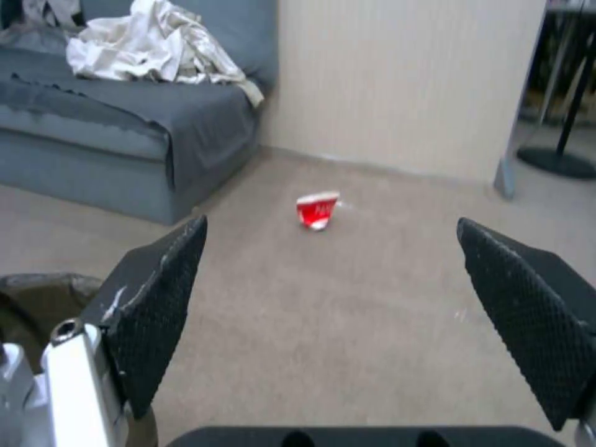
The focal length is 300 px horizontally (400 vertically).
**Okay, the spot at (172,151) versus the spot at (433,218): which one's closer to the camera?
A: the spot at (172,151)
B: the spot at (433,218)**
A

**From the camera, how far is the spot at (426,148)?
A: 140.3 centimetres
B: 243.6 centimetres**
A

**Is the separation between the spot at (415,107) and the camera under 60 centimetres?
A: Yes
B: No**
B

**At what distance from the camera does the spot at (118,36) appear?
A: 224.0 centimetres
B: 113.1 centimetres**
B

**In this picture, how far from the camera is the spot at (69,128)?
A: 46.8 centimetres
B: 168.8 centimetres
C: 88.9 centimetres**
C

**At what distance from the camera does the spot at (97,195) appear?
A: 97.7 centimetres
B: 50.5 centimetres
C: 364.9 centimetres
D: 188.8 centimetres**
A

